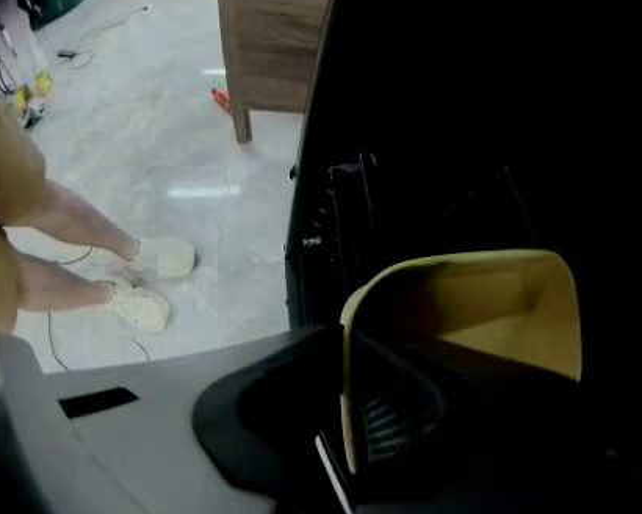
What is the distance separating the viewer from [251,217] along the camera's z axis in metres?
0.81

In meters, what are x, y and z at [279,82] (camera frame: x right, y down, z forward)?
(-0.134, -0.496, 0.567)

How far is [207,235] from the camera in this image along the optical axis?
2.550 ft

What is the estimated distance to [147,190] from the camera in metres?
0.76

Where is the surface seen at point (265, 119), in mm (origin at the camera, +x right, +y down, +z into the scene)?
(-240, -546, 854)

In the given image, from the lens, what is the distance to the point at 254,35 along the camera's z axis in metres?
0.41

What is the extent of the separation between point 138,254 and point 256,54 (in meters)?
0.74

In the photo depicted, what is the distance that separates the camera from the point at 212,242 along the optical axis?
778 millimetres

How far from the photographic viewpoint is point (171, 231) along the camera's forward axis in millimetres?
762

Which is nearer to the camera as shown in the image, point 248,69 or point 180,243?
point 248,69

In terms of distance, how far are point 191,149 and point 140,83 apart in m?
0.52

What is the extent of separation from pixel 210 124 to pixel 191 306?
0.68 metres

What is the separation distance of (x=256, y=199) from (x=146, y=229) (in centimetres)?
40.7

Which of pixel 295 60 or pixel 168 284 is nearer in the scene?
pixel 295 60

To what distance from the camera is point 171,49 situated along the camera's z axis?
824mm

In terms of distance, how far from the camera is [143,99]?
783mm

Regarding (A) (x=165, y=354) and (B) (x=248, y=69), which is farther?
(A) (x=165, y=354)

